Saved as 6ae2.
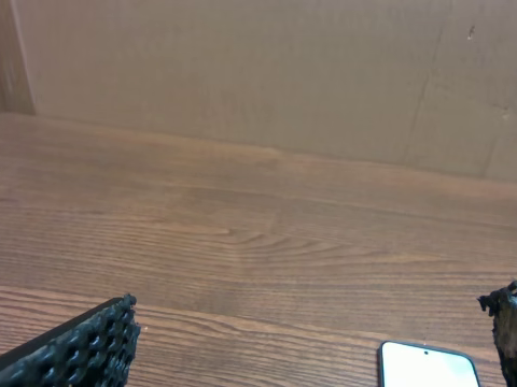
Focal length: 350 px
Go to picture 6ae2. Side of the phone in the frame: right.
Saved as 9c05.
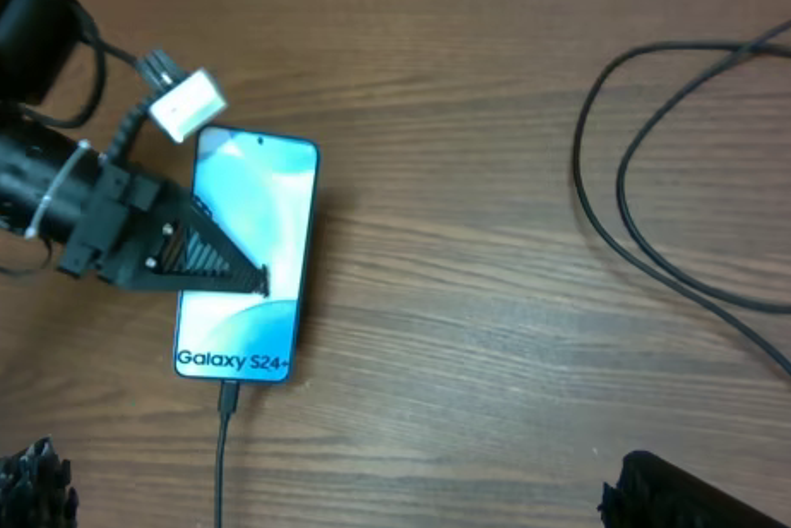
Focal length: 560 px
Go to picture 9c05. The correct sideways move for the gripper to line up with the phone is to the left.
